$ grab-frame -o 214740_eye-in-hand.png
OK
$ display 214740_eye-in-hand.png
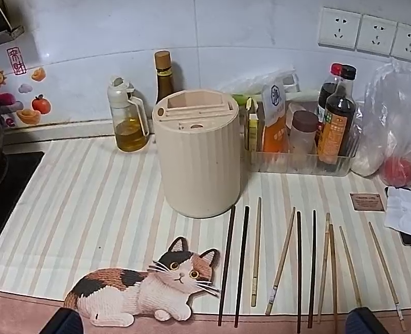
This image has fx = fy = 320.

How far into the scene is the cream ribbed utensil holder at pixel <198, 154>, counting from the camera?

Estimated at 19.7 inches.

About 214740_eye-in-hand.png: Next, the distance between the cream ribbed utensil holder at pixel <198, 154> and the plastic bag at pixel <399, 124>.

18.0 inches or so.

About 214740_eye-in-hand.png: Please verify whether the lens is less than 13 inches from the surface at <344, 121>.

No.

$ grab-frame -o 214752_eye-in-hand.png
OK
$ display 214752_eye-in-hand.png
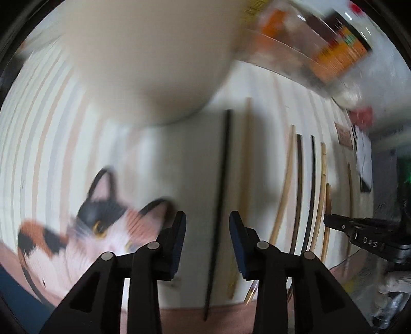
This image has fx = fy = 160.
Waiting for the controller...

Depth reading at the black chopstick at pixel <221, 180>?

Looks like 6.6 inches.

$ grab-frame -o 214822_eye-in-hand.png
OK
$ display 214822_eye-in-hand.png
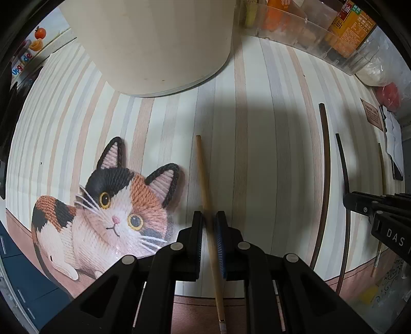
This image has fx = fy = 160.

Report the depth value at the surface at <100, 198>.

5.1 inches from the camera.

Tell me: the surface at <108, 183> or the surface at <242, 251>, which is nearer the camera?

The surface at <242, 251> is in front.

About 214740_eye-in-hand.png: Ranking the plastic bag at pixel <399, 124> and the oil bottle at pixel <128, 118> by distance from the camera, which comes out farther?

The oil bottle, I'd say.

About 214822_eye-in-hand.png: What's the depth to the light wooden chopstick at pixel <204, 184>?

Maybe 5.2 inches.

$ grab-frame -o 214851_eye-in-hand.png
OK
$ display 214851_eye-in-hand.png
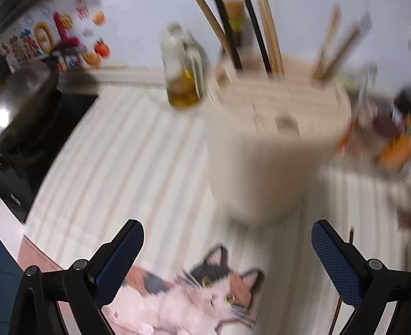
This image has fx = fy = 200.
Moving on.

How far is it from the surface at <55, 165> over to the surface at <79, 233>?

It's about 7.6 inches.

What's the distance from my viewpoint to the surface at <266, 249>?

Close to 11.2 inches.

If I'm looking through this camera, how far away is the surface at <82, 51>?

Looks like 17.9 inches.

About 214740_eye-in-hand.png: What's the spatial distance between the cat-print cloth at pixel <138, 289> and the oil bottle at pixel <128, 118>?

Best guess: 15.6 inches.

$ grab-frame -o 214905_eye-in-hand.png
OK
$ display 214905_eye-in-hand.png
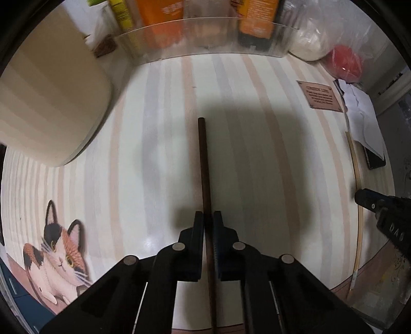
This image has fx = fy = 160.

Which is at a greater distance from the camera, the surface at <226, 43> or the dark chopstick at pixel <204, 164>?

I think the surface at <226, 43>.

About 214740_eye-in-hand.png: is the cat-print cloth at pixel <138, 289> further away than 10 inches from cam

Yes.

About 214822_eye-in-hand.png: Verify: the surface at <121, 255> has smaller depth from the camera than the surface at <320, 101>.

Yes.

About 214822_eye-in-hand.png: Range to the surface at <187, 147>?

Roughly 5.3 inches from the viewpoint.

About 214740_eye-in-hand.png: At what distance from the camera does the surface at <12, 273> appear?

It's 20.5 inches away.

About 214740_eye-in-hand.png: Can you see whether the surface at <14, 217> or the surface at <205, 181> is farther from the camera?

It would be the surface at <14, 217>.

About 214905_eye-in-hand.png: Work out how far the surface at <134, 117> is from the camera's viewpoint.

Roughly 6.0 inches from the viewpoint.

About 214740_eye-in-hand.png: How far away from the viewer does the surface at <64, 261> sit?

21.3 inches, roughly.

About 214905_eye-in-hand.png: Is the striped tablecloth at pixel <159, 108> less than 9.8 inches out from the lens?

Yes.

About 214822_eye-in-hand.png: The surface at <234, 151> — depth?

Depth: 5.3 inches.

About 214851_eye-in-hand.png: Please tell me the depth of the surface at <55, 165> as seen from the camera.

Close to 15.4 inches.

